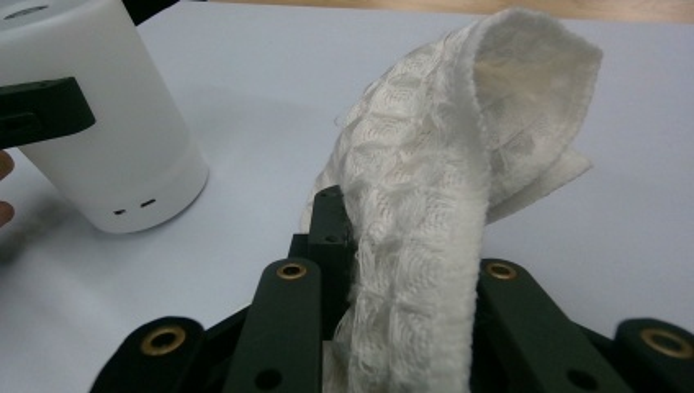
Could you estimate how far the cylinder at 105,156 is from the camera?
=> 0.187 metres
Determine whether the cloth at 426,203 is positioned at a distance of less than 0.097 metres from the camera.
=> Yep
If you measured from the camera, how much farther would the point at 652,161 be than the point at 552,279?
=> 0.033 metres
